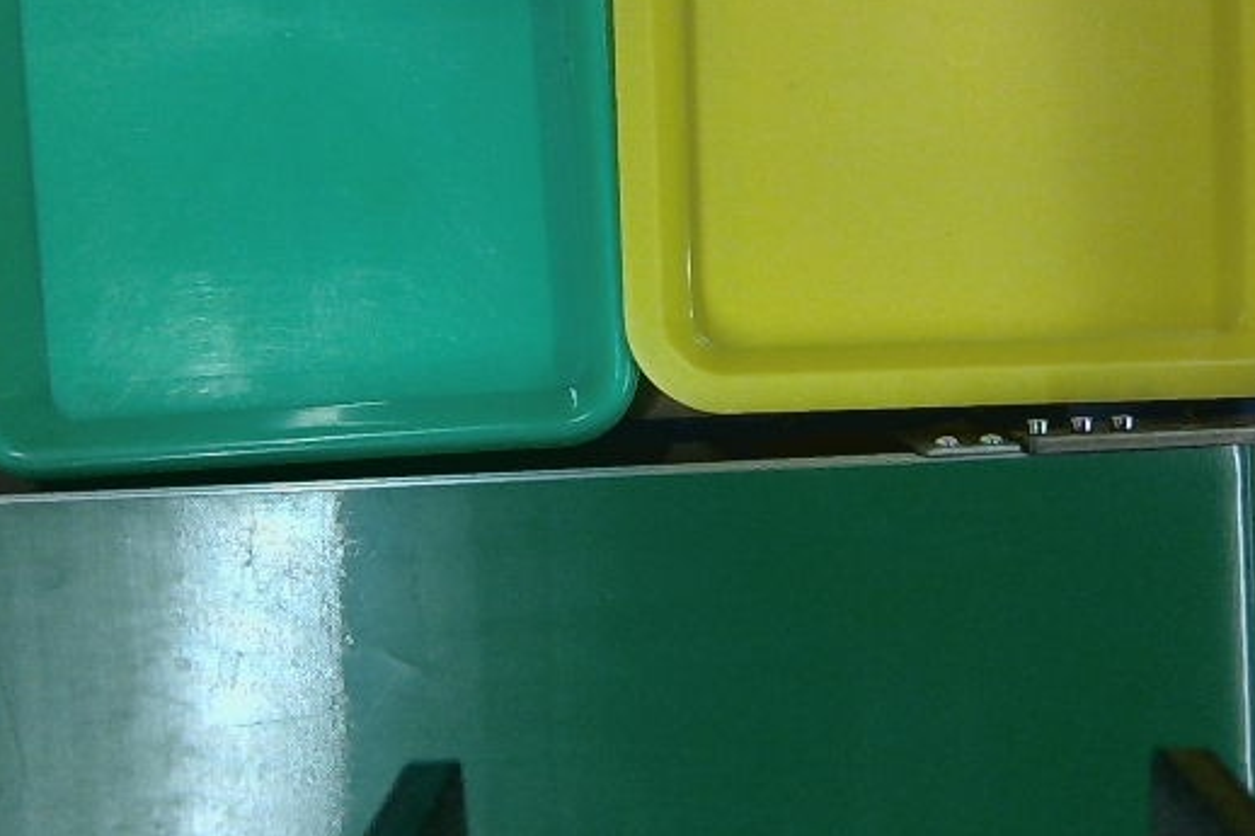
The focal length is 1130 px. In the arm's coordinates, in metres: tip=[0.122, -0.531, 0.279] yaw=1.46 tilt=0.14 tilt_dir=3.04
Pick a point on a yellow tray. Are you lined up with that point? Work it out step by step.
Yellow tray: at (980, 66)
Going straight down, the gripper lands at: (757, 570)
Offset right in the picture: about 0.091 m
Offset up in the picture: about 0.183 m
Picture right, in the arm's axes = (cos(yaw), sin(yaw)) = (cos(1.46), sin(1.46)) = (0.111, 0.994)
Picture up, in the arm's axes = (-sin(yaw), cos(yaw)) = (-0.994, 0.111)
Move = offset right * picture right + offset up * picture up = 0.091 * (0.111, 0.994) + 0.183 * (-0.994, 0.111) = (-0.172, 0.111) m
Target = tip + move = (0.122, -0.531) + (-0.172, 0.111) = (-0.050, -0.420) m
Distance to move = sqrt((-0.172)^2 + 0.111^2) = 0.205 m
Lined up (within 0.02 m)? 0.205 >= 0.02, so no
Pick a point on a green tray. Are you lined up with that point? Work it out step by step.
Green tray: at (279, 119)
Going straight down, the gripper lands at: (757, 570)
Offset right in the picture: about -0.180 m
Offset up in the picture: about 0.169 m
Picture right, in the arm's axes = (cos(yaw), sin(yaw)) = (cos(1.46), sin(1.46)) = (0.111, 0.994)
Picture up, in the arm's axes = (-sin(yaw), cos(yaw)) = (-0.994, 0.111)
Move = offset right * picture right + offset up * picture up = -0.180 * (0.111, 0.994) + 0.169 * (-0.994, 0.111) = (-0.188, -0.160) m
Target = tip + move = (0.122, -0.531) + (-0.188, -0.160) = (-0.066, -0.691) m
Distance to move = sqrt((-0.188)^2 + (-0.160)^2) = 0.247 m
Lined up (within 0.02 m)? 0.247 >= 0.02, so no
